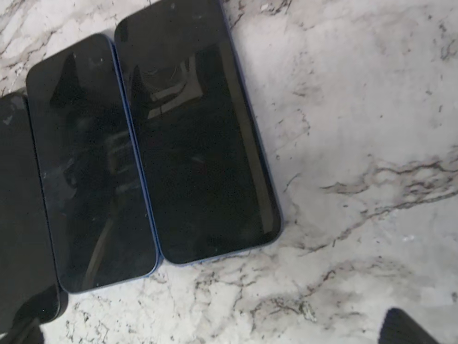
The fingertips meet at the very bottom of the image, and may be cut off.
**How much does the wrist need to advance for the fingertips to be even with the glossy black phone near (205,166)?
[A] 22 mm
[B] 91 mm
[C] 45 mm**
[B]

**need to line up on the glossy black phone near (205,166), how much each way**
Right by 8 mm, then up by 7 mm

